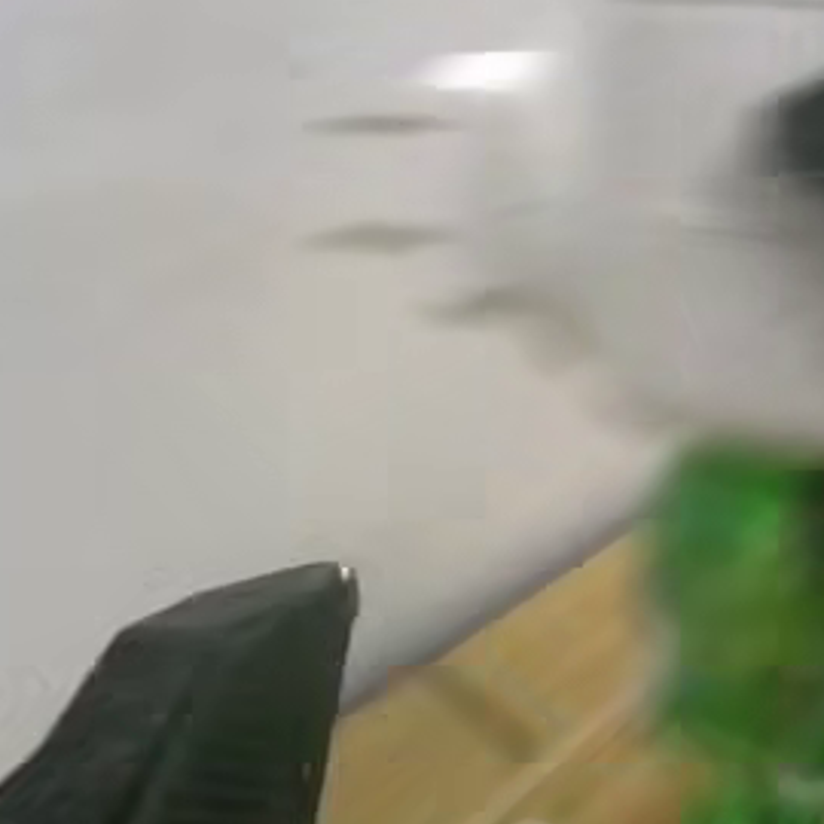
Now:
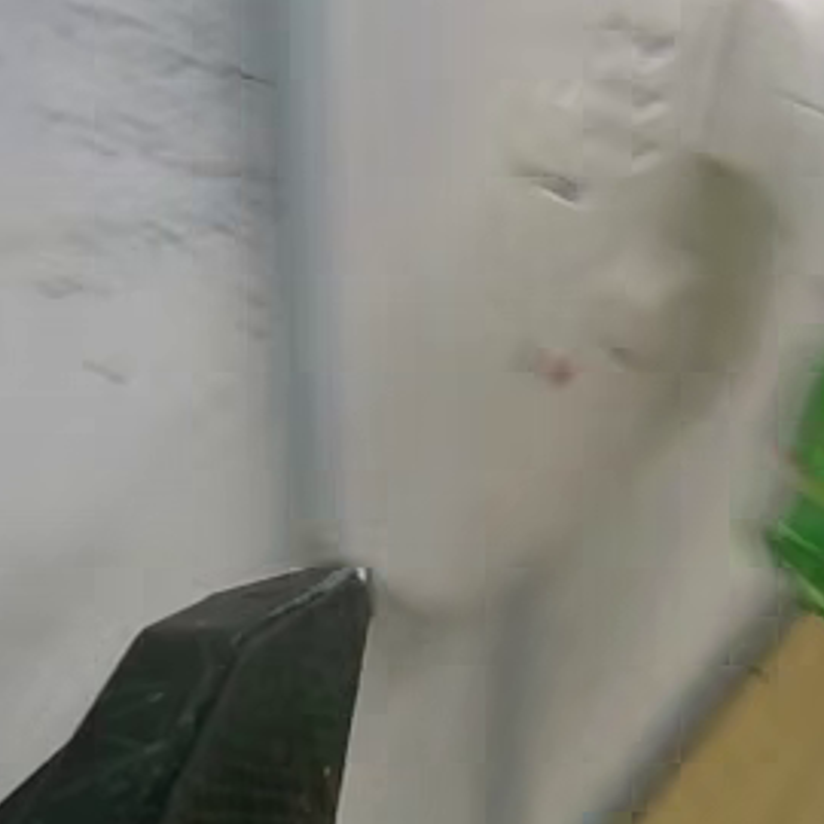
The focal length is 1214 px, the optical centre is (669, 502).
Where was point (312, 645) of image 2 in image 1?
on the gripper
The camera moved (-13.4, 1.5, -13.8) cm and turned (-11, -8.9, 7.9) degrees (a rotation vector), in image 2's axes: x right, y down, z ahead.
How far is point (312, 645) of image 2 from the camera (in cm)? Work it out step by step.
Match in image 1: it moves with the camera, so can't triangulate
Depth by eye ≈ 9.0 cm
